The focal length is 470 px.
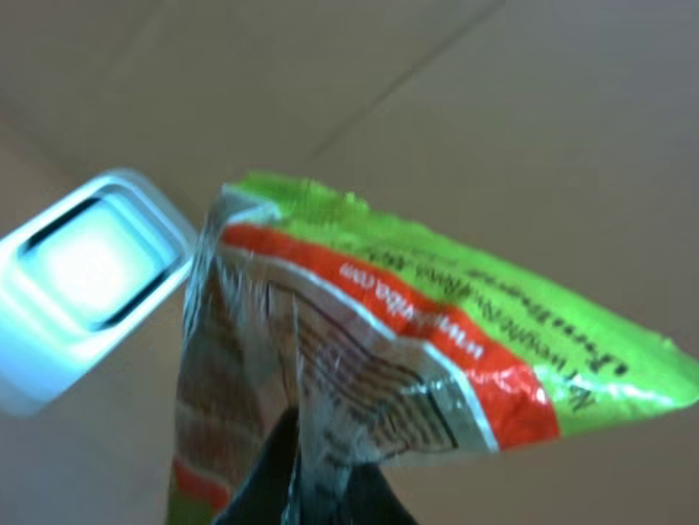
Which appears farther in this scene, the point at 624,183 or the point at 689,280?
the point at 689,280

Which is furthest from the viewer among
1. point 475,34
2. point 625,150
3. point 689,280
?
point 689,280

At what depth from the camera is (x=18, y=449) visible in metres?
0.270

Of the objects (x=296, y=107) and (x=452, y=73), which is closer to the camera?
(x=452, y=73)

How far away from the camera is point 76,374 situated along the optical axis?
265mm

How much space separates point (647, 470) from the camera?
0.446 meters

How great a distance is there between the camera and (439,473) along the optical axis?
501 mm

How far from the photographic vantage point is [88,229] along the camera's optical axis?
28.9 centimetres

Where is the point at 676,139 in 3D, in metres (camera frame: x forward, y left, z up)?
(0.301, -0.199, 0.075)

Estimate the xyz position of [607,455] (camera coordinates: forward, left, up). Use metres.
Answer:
(0.446, -0.234, -0.176)

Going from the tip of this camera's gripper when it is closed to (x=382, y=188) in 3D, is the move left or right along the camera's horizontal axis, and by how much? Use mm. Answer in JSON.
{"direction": "right", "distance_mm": 30}

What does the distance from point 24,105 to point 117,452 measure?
28.1 centimetres

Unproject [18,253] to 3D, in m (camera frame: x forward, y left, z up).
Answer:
(0.261, 0.194, 0.006)

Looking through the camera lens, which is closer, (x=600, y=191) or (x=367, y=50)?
(x=367, y=50)

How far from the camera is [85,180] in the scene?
38.6 centimetres

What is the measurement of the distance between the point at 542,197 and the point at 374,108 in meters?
0.129

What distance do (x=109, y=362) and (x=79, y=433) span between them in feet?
0.186

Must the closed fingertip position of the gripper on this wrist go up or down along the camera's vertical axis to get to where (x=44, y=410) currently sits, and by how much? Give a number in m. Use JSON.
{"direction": "down", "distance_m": 0.062}

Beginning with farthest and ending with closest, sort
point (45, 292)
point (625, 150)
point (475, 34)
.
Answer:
1. point (625, 150)
2. point (475, 34)
3. point (45, 292)

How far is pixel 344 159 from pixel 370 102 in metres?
0.044

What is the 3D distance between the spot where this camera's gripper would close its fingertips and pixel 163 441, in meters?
0.299

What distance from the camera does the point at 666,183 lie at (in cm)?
31.5

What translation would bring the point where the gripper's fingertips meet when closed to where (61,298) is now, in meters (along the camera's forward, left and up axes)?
(0.173, 0.164, 0.013)

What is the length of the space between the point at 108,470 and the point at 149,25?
30.3 centimetres

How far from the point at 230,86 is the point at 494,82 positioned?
0.175 meters

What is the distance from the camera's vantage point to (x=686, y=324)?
1.194 feet

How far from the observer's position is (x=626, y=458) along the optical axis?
0.444 m
